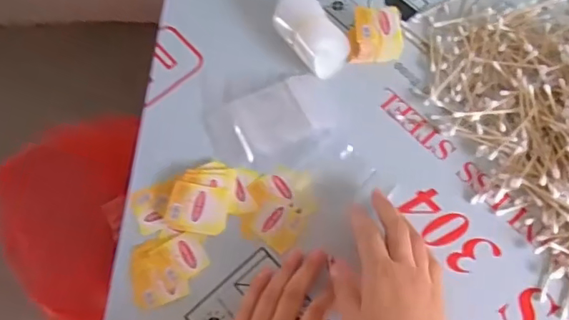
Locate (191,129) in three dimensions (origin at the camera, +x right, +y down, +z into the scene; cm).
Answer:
(-9.2, -3.0, 52.4)

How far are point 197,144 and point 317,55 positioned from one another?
149 millimetres

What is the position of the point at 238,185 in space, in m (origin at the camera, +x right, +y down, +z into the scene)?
(-0.043, 0.024, 0.501)

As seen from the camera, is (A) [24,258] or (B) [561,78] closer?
(B) [561,78]

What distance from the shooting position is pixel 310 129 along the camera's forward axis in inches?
20.14

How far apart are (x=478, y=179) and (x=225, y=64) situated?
28.8cm

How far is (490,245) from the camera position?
457 mm

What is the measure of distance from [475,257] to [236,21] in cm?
35.2

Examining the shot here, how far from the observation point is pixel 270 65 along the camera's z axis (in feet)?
1.788

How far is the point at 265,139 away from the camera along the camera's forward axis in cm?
51.3

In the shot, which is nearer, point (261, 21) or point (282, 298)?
point (282, 298)

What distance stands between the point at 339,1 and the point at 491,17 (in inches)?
6.63

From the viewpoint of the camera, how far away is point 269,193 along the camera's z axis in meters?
0.498

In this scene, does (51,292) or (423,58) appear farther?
(51,292)

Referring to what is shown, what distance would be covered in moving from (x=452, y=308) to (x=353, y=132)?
0.189 m

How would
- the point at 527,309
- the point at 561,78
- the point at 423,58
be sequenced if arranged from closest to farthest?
1. the point at 527,309
2. the point at 561,78
3. the point at 423,58

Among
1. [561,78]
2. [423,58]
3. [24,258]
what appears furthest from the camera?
[24,258]

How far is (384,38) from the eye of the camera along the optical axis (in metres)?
0.509

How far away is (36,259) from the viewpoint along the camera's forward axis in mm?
746

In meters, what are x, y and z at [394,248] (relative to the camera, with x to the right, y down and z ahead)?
(0.089, 0.071, 0.407)

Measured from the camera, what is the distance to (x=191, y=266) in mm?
481

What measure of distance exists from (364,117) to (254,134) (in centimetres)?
11.2

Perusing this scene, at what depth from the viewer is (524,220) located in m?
0.457
